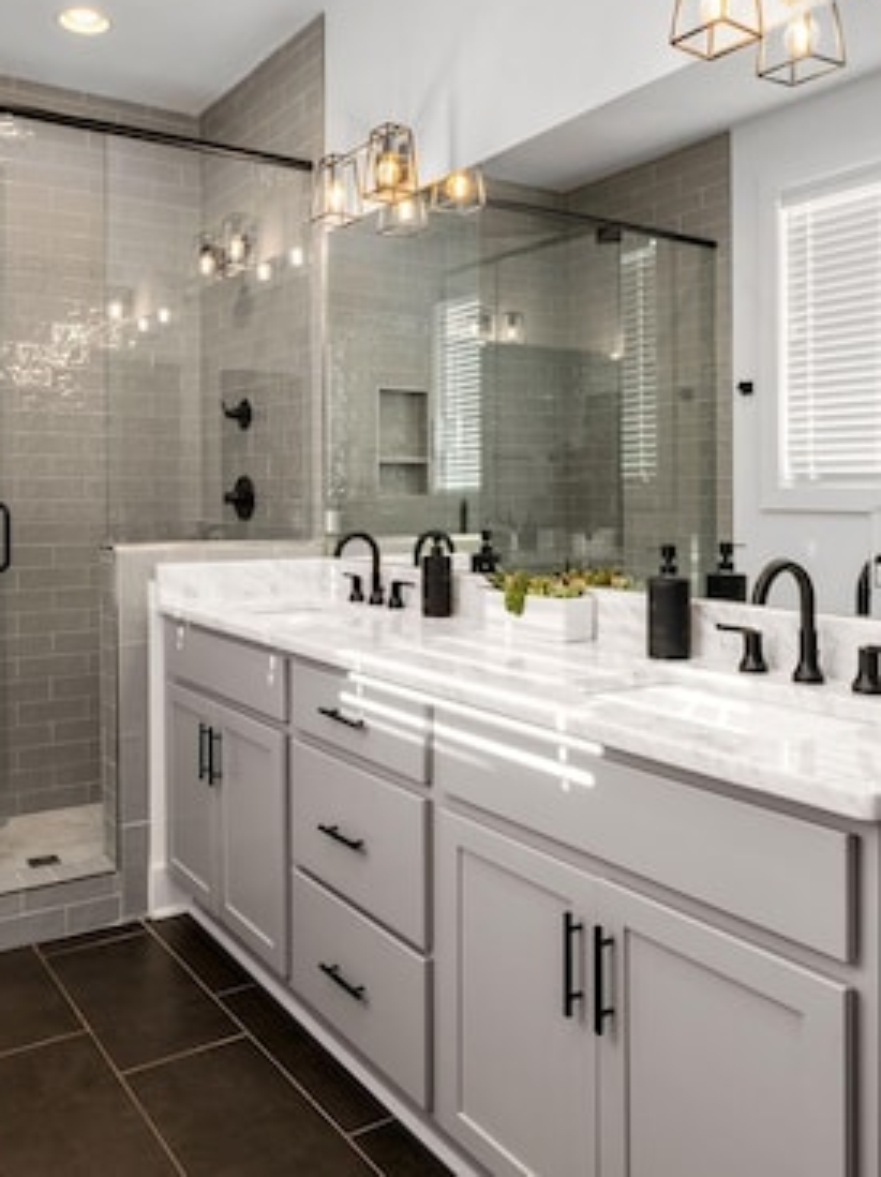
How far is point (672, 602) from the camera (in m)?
2.072
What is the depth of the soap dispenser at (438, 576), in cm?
280.1
